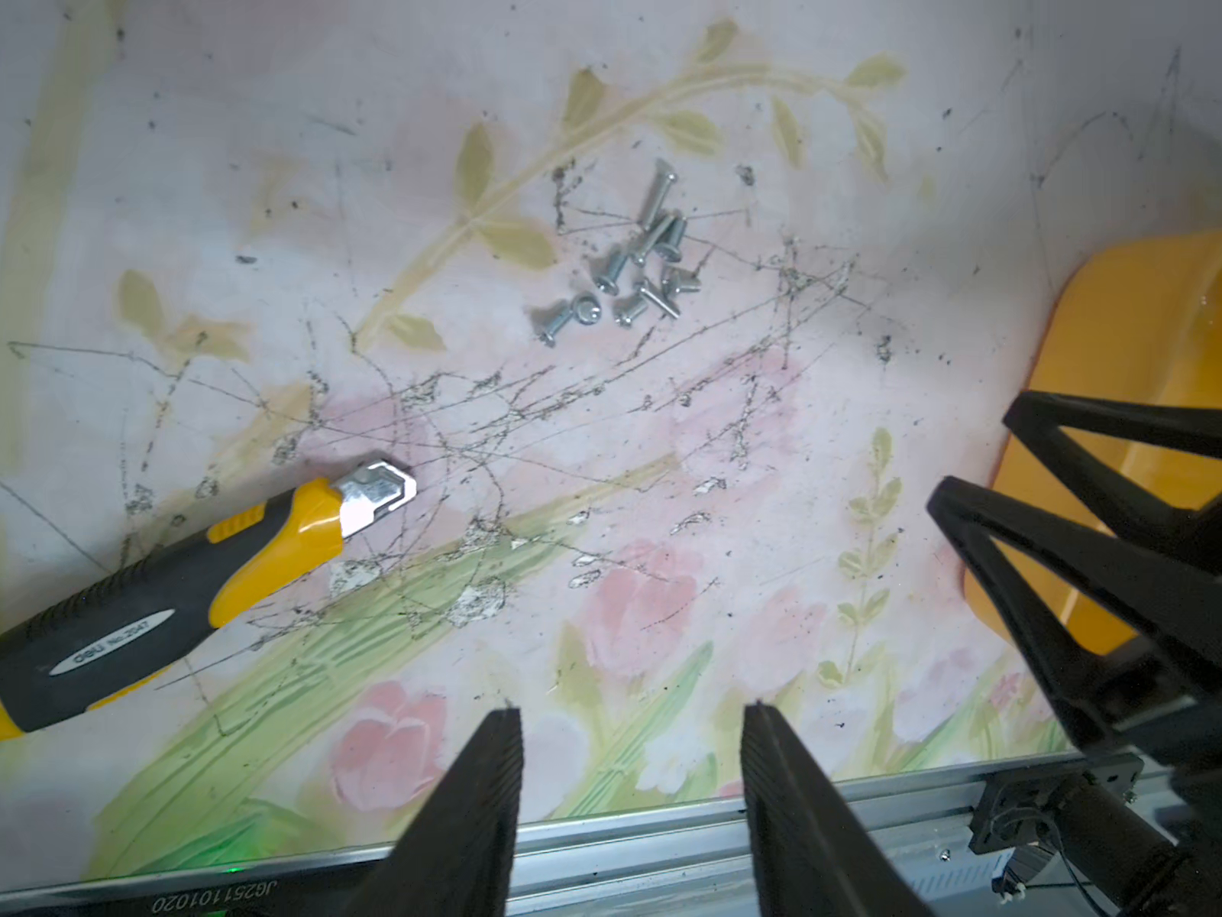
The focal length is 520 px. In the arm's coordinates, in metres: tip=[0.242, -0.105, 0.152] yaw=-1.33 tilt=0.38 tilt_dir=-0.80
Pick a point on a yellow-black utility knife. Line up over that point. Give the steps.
Yellow-black utility knife: pixel (99, 644)
Where the gripper would land: (528, 483)
Gap right in the picture ≈ -0.145 m
Gap up in the picture ≈ -0.028 m
Picture right, in the arm's axes = (cos(yaw), sin(yaw)) = (cos(-1.33), sin(-1.33)) = (0.238, -0.971)
Picture up, in the arm's axes = (-sin(yaw), cos(yaw)) = (0.971, 0.238)
Move = gap right × picture right + gap up × picture up = -0.145 × (0.238, -0.971) + (-0.028) × (0.971, 0.238) = (-0.062, 0.134) m
New position = tip + move = (0.242, -0.105) + (-0.062, 0.134) = (0.180, 0.029) m
Distance to move = √((-0.062)² + 0.134²) = 0.148 m
Lined up already (within 0.02 m)? 0.148 ≥ 0.02, so no
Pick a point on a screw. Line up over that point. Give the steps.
Screw: pixel (664, 166)
Where the gripper would land: (528, 483)
Gap right in the picture ≈ 0.060 m
Gap up in the picture ≈ 0.118 m
Picture right, in the arm's axes = (cos(yaw), sin(yaw)) = (cos(-1.33), sin(-1.33)) = (0.238, -0.971)
Picture up, in the arm's axes = (-sin(yaw), cos(yaw)) = (0.971, 0.238)
Move = gap right × picture right + gap up × picture up = 0.060 × (0.238, -0.971) + 0.118 × (0.971, 0.238) = (0.129, -0.030) m
New position = tip + move = (0.242, -0.105) + (0.129, -0.030) = (0.371, -0.135) m
Distance to move = √(0.129² + (-0.030)²) = 0.132 m
Lined up already (within 0.02 m)? 0.132 ≥ 0.02, so no
